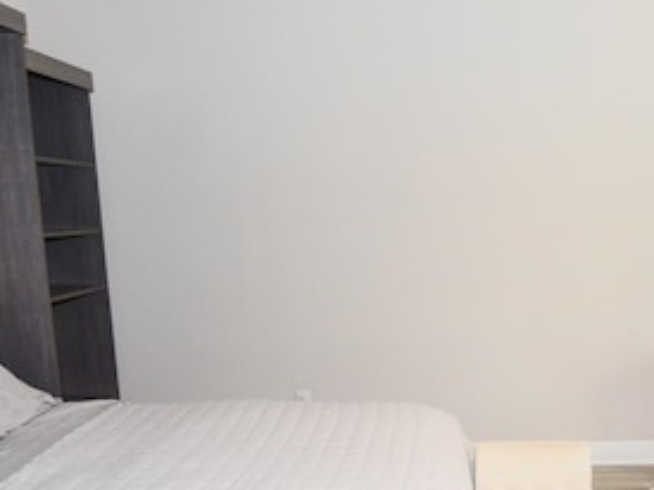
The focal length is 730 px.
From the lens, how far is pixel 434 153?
3690 mm

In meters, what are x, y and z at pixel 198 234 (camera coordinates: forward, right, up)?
(3.89, -0.61, 0.03)

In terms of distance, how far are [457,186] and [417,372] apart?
3.22 feet

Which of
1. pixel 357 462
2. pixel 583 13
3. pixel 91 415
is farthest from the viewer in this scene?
pixel 583 13

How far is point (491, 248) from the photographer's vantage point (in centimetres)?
367

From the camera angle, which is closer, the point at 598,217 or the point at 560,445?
the point at 560,445

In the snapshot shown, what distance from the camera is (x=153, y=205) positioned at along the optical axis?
3.91 metres

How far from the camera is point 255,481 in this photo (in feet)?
6.87

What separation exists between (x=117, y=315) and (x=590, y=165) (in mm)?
2515

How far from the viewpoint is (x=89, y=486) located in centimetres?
213

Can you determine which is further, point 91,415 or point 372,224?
point 372,224

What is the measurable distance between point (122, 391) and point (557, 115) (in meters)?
2.63

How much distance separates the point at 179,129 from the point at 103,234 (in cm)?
64

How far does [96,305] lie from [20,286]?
28.6 inches

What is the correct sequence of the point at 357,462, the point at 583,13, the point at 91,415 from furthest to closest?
1. the point at 583,13
2. the point at 91,415
3. the point at 357,462

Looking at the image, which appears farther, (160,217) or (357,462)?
(160,217)

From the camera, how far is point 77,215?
3.89 m

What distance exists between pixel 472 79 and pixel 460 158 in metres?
0.38

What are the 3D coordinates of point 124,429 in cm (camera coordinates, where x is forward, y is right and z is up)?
(267, -69, -65)

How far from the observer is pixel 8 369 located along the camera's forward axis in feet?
10.4

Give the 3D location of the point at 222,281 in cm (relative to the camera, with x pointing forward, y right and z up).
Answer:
(389, -50, -20)

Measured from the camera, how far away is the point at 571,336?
11.9ft

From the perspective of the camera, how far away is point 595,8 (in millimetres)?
3523
